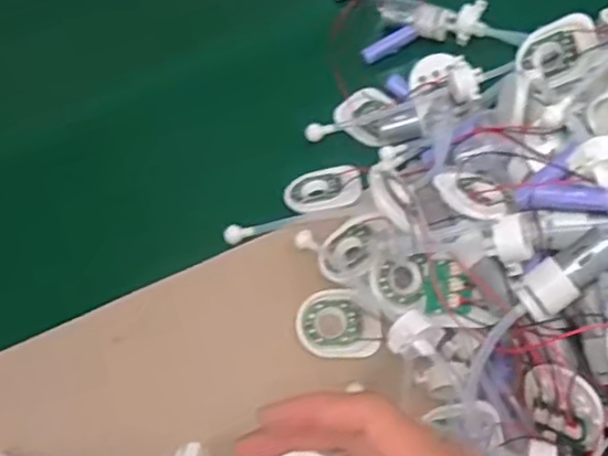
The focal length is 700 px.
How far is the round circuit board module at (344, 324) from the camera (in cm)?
49.0
